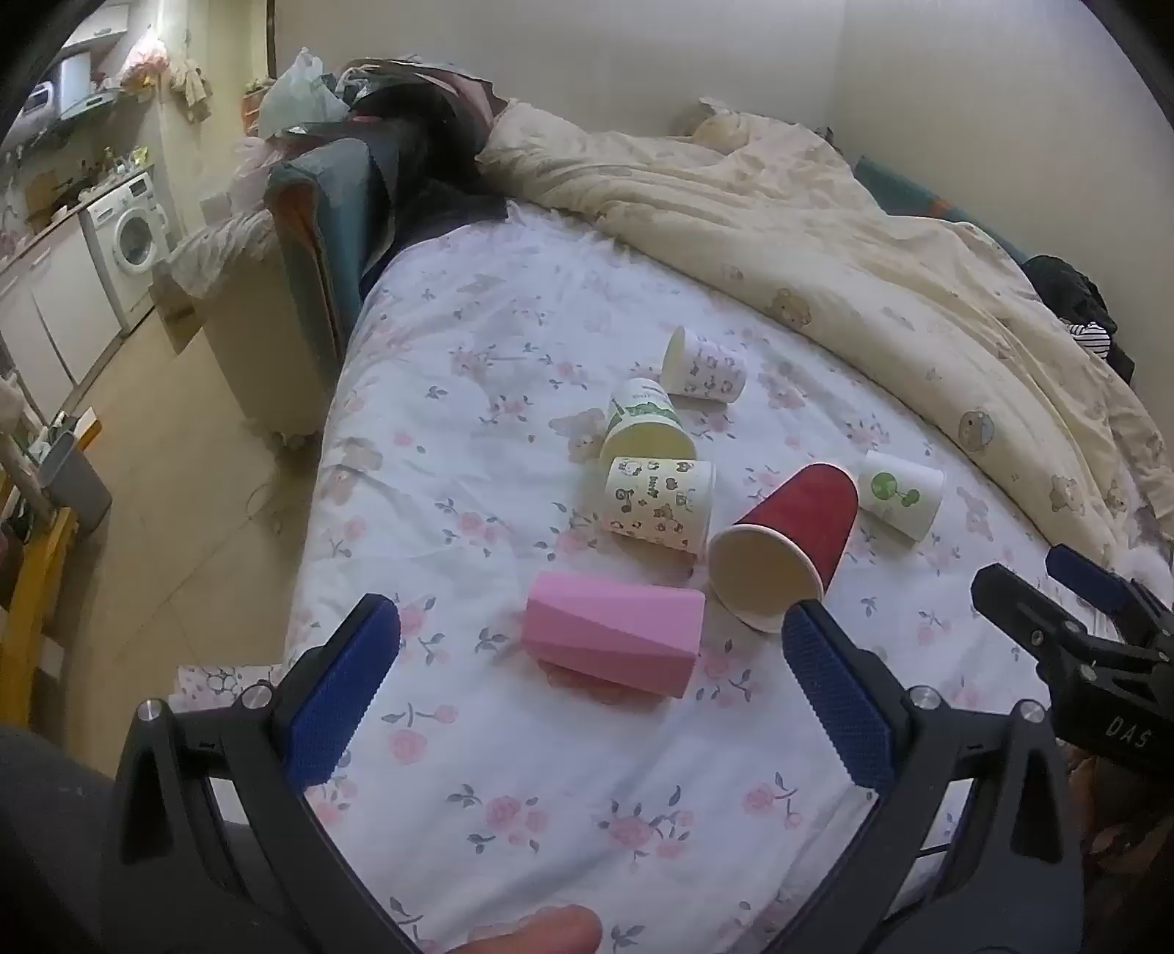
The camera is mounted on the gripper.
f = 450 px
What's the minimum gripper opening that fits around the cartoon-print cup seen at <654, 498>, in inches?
~2.8 in
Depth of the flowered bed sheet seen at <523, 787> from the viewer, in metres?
~0.201 m
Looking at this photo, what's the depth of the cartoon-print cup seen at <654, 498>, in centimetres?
~29.0 cm
